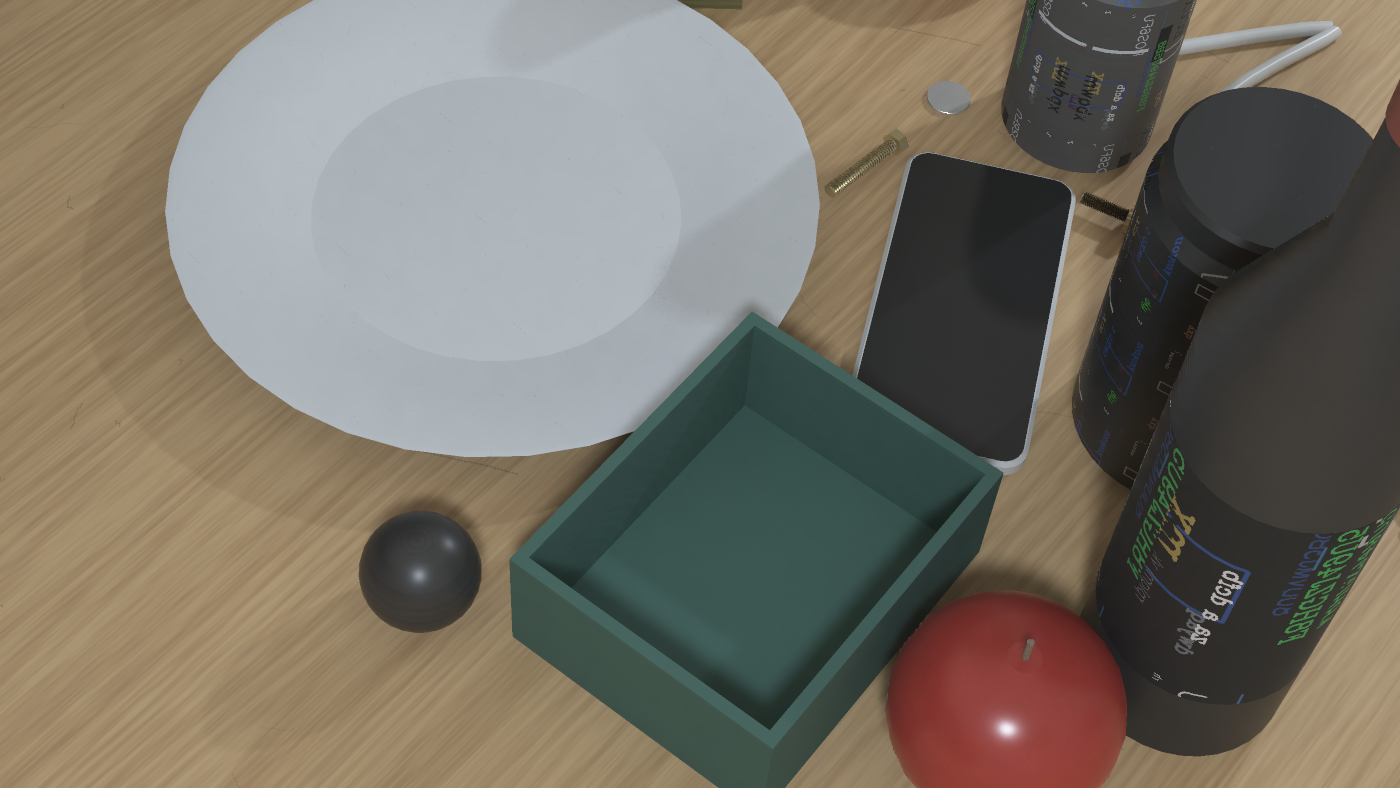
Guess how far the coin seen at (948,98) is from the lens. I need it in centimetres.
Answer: Depth: 91.7 centimeters.
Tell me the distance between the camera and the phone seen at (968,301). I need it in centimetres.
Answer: 84.7 centimeters, roughly.
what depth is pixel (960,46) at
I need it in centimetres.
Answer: Close to 93.8 centimeters.
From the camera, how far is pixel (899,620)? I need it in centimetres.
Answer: About 73.6 centimeters from the camera.
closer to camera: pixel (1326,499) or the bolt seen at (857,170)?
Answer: Going with pixel (1326,499).
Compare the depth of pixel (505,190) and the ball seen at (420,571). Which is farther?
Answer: Pixel (505,190), I'd say.
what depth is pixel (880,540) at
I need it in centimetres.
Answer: Pixel (880,540) sits about 78.7 centimeters away.
